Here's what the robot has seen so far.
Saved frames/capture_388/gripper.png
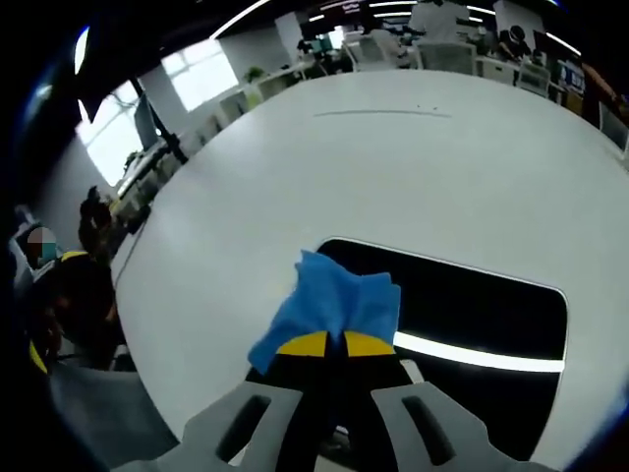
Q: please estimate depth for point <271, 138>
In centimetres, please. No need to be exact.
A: Seen from the camera, point <271, 138> lies at a depth of 40 centimeters.
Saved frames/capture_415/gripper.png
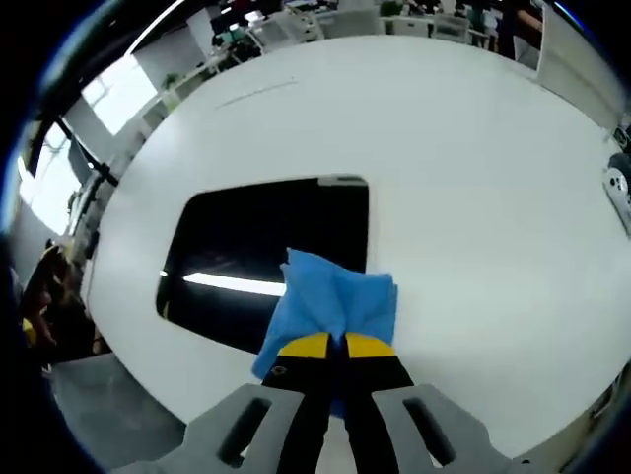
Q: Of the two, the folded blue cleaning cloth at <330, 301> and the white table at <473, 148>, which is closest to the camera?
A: For the folded blue cleaning cloth at <330, 301> versus the white table at <473, 148>, closer to the camera is the folded blue cleaning cloth.
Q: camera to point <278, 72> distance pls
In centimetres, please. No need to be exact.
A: The distance from the camera to point <278, 72> is 41 centimeters.
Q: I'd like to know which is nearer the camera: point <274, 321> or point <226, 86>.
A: Of point <274, 321> and point <226, 86>, the lower depth value goes to point <274, 321>.
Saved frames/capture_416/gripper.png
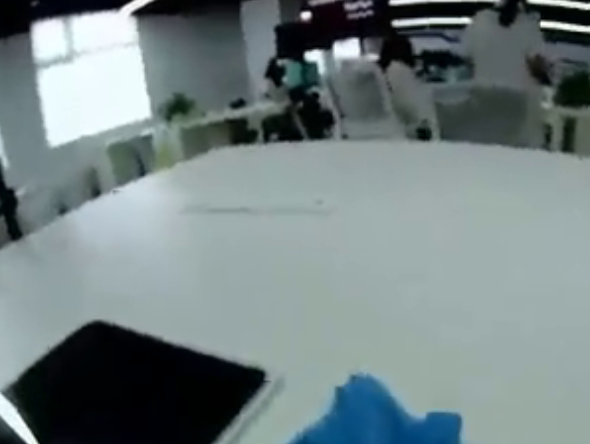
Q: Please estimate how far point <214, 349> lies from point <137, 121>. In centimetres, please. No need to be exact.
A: As the crow flies, point <214, 349> to point <137, 121> is 572 centimeters.
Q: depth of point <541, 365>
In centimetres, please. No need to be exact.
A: The distance from the camera to point <541, 365> comes out to 23 centimeters.
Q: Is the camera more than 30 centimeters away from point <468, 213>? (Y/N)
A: Y
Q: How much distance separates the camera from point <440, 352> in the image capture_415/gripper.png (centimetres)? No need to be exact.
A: In camera coordinates, point <440, 352> in the image capture_415/gripper.png has a depth of 11 centimeters.
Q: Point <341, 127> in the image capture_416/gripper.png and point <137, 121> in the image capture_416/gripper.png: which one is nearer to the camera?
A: Between point <341, 127> in the image capture_416/gripper.png and point <137, 121> in the image capture_416/gripper.png, the one that comes first in depth is point <341, 127> in the image capture_416/gripper.png.
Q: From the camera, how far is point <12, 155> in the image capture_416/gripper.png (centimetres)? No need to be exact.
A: Point <12, 155> in the image capture_416/gripper.png is at a depth of 413 centimeters.
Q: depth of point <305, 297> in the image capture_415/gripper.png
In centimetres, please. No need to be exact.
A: Point <305, 297> in the image capture_415/gripper.png has a depth from the camera of 12 centimeters.
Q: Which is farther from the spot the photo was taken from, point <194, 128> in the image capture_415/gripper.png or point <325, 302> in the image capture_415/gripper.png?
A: Of point <194, 128> in the image capture_415/gripper.png and point <325, 302> in the image capture_415/gripper.png, the one with the larger depth is point <194, 128> in the image capture_415/gripper.png.
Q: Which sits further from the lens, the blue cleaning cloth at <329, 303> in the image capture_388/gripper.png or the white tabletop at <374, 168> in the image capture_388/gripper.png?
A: Between the white tabletop at <374, 168> in the image capture_388/gripper.png and the blue cleaning cloth at <329, 303> in the image capture_388/gripper.png, the object deeper in the scene is the white tabletop.
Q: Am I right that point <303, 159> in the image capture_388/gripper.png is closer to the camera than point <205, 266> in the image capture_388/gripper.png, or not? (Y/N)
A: N
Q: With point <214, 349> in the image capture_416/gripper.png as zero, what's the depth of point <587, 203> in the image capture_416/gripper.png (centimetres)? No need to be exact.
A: The difference in camera distance, point <587, 203> in the image capture_416/gripper.png minus point <214, 349> in the image capture_416/gripper.png, is 22 centimeters.
